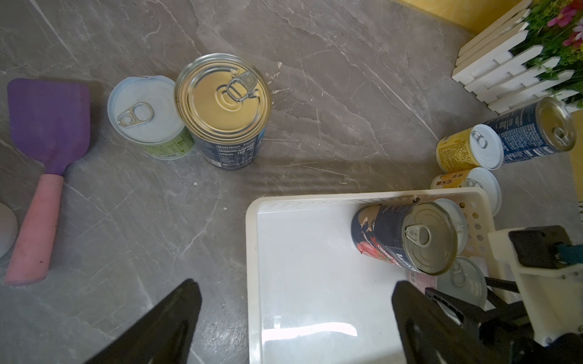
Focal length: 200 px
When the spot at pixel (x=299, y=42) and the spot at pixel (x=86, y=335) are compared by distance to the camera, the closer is the spot at pixel (x=86, y=335).
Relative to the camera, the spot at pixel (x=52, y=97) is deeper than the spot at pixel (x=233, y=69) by 0.034 metres.
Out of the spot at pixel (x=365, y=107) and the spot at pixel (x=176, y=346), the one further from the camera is the spot at pixel (x=365, y=107).
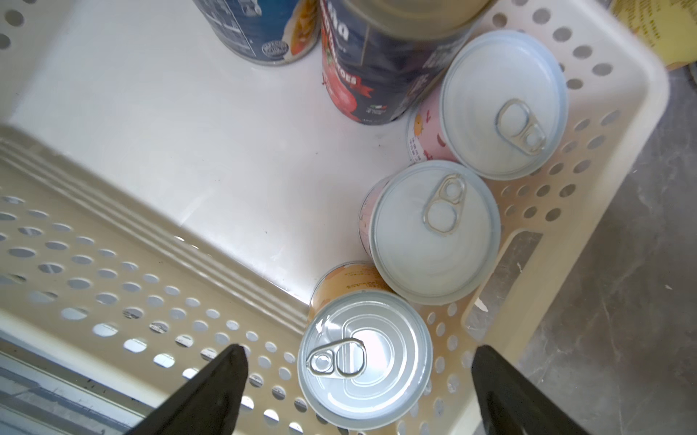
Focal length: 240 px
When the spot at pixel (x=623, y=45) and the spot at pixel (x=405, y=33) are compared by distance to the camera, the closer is the spot at pixel (x=405, y=33).
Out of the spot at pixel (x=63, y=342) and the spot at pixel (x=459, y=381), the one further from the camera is the spot at pixel (x=459, y=381).
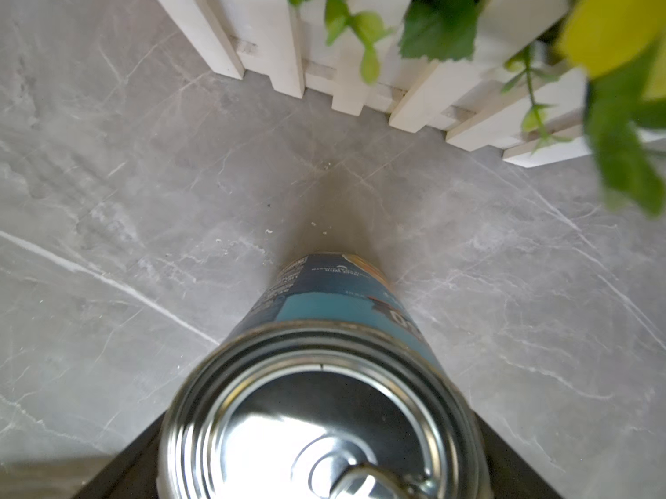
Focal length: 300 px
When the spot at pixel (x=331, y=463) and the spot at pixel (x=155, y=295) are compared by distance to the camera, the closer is the spot at pixel (x=331, y=463).
